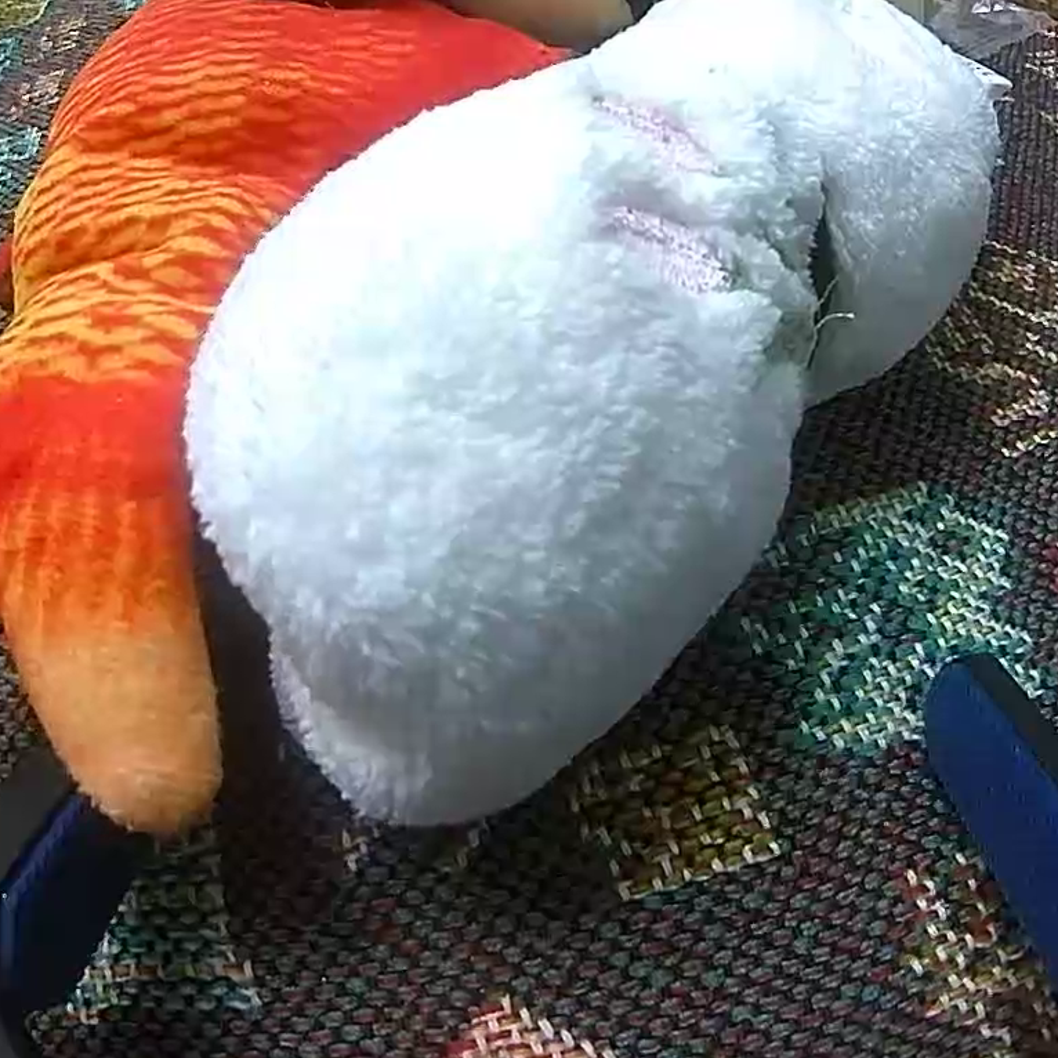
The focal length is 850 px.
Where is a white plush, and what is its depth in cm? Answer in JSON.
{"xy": [500, 395], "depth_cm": 6.8}
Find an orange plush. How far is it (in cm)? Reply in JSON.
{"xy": [49, 502], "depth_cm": 7.6}
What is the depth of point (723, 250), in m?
0.08
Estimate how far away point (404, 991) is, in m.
0.09
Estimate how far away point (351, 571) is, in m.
0.06
